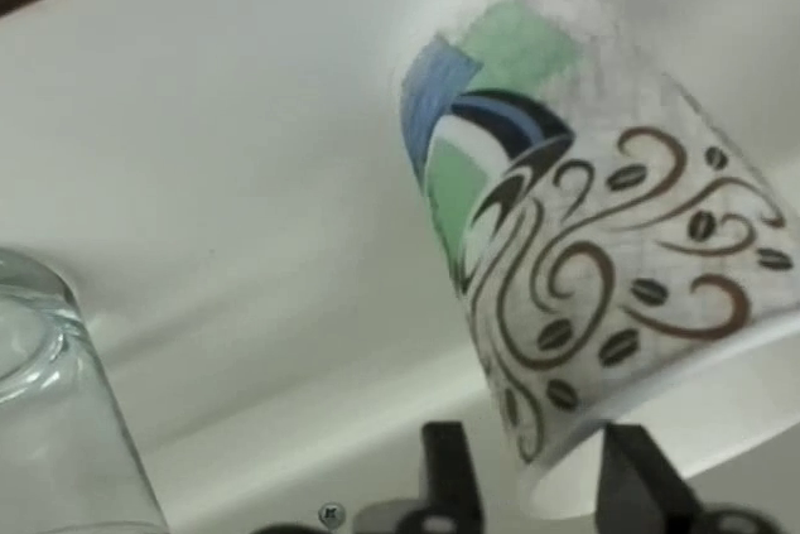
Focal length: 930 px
> How far should the jaws open to grab the cup seen at (664, 314)?
Maybe 70 mm.
> What's the physical length of the cup seen at (664, 314)?
I'd say 125 mm.
